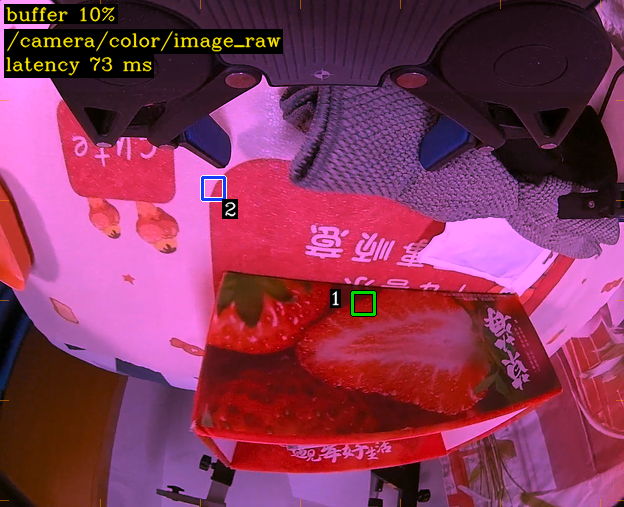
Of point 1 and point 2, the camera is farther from point 1.
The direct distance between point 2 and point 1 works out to 0.14 m.
